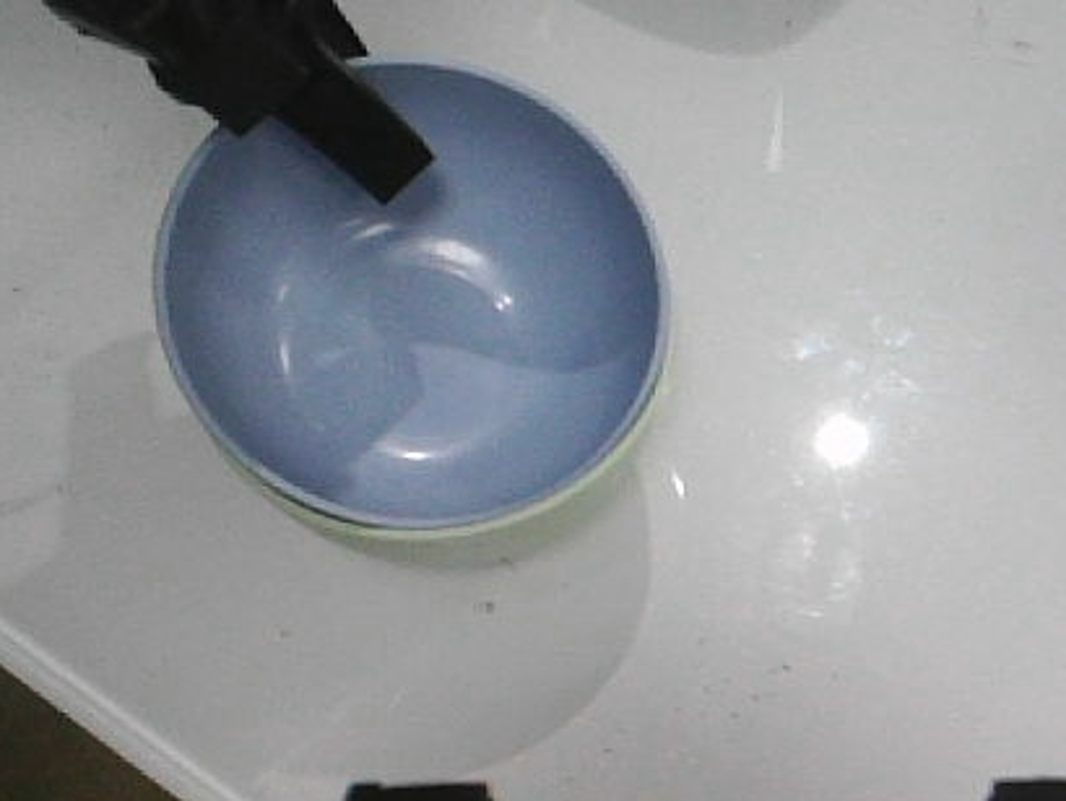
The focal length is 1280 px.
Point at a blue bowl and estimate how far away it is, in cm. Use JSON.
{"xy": [427, 360], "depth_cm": 40.1}
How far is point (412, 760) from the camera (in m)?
0.36
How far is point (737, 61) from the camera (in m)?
0.50
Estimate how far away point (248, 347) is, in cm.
37.1
